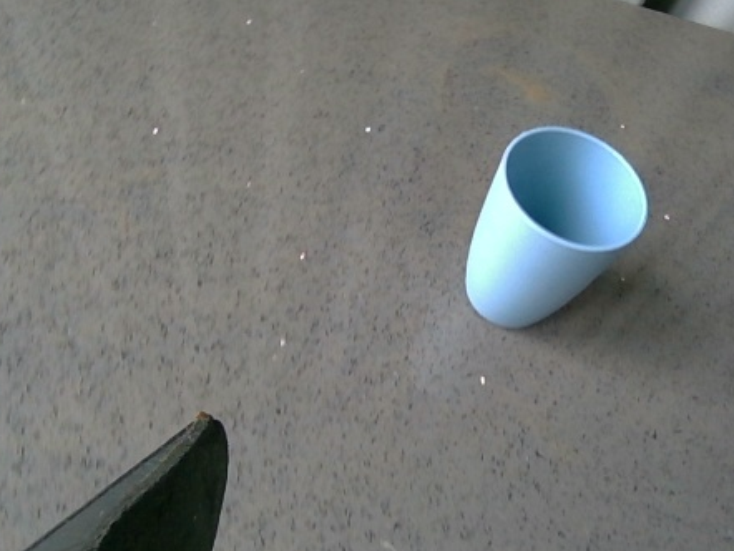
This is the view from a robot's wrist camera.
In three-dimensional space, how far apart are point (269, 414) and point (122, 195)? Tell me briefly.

approx 155 millimetres

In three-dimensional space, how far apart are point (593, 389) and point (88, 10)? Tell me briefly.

approx 408 millimetres

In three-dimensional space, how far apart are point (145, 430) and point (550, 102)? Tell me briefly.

approx 362 millimetres

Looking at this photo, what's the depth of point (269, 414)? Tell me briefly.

Point (269, 414) sits about 332 millimetres away.

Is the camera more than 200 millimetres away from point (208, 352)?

Yep

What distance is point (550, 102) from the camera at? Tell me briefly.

Close to 494 millimetres.

